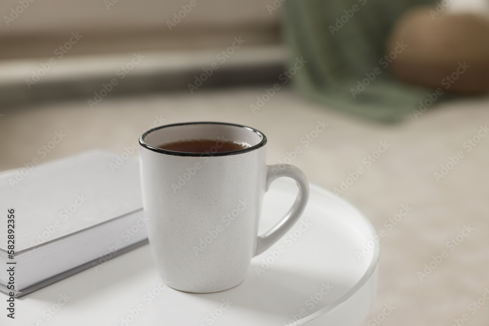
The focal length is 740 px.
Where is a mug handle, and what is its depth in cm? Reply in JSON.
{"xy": [291, 212], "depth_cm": 51.9}
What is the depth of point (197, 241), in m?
0.484
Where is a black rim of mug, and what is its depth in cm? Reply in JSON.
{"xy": [202, 154], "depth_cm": 46.2}
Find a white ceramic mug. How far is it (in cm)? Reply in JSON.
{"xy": [210, 204], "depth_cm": 47.6}
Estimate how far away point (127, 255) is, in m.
0.545
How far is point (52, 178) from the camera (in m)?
0.585
